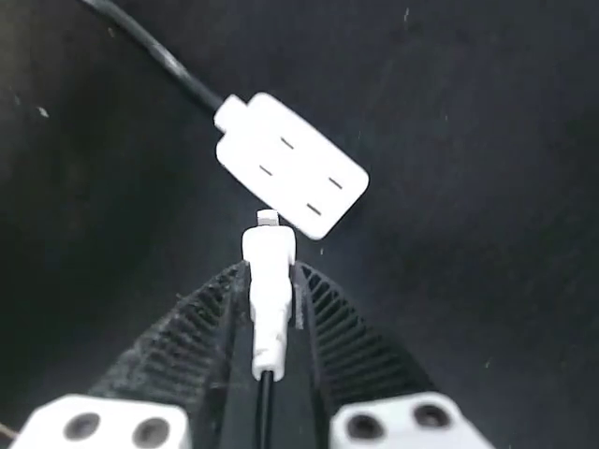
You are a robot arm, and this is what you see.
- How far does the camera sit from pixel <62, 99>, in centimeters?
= 15.9
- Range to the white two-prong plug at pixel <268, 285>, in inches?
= 4.8
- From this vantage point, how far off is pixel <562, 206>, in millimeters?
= 165
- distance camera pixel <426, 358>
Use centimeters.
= 18.2
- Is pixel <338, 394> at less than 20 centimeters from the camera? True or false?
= true
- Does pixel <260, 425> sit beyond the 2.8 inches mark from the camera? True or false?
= true
